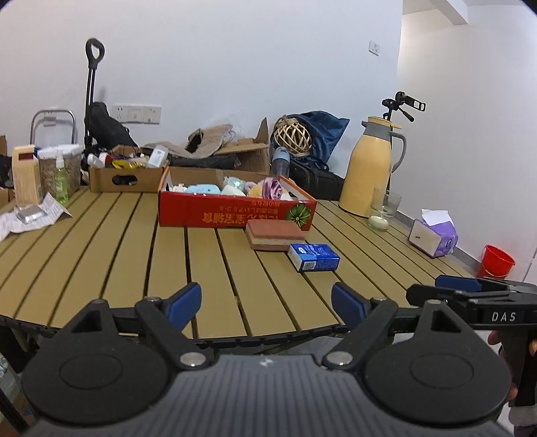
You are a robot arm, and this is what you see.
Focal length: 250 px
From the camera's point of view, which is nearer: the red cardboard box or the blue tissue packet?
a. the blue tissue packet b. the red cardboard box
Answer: a
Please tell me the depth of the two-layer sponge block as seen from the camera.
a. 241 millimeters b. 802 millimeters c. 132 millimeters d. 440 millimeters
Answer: d
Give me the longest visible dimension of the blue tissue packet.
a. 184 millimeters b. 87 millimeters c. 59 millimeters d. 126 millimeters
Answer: b
